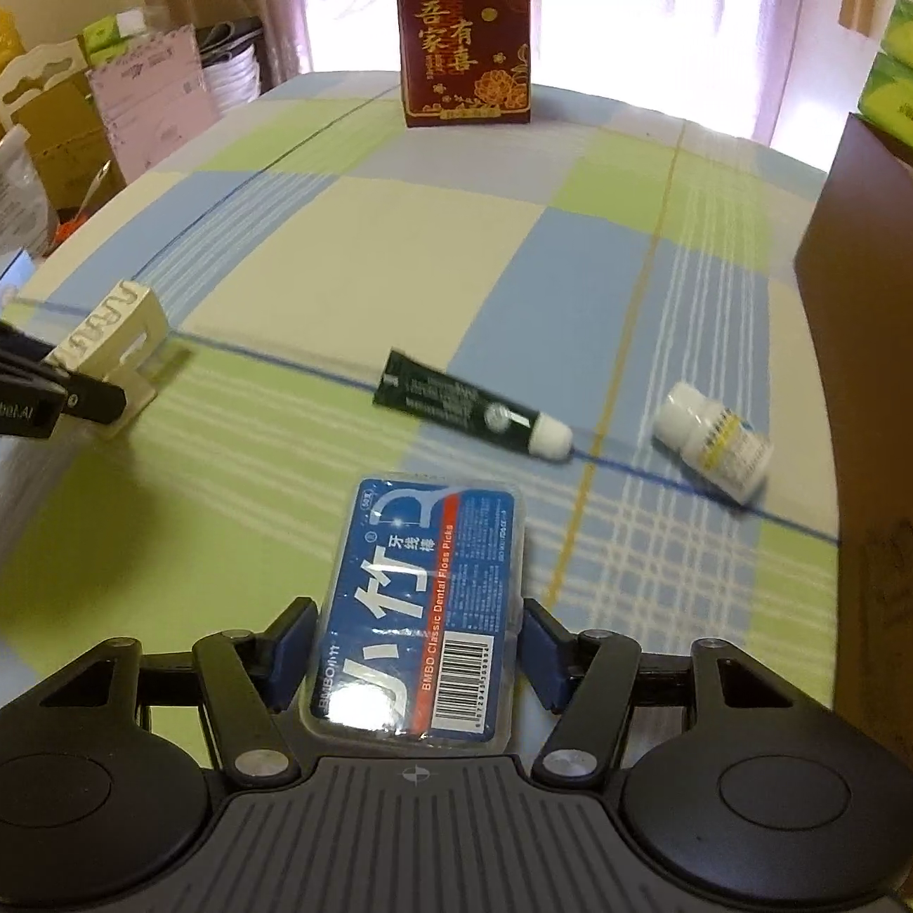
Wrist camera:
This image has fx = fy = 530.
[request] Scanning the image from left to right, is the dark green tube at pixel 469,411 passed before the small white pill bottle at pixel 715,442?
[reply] Yes.
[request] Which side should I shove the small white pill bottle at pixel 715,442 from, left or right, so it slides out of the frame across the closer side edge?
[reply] Left.
